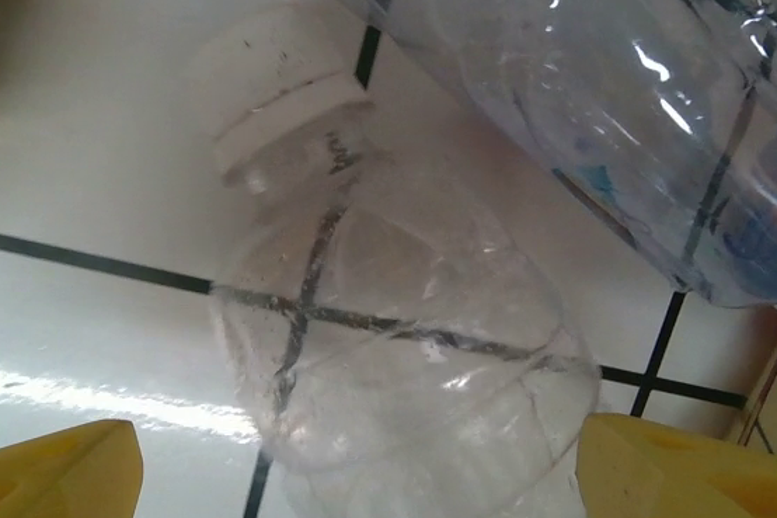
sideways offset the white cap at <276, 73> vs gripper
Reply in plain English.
Estimate: 1.8cm left.
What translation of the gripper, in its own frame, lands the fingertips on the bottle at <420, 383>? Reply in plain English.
It's 1.7cm right, 2.6cm down and 4.5cm forward.
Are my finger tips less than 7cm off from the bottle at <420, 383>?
Yes.
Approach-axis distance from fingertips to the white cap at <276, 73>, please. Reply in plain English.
Approximately 6.4cm.
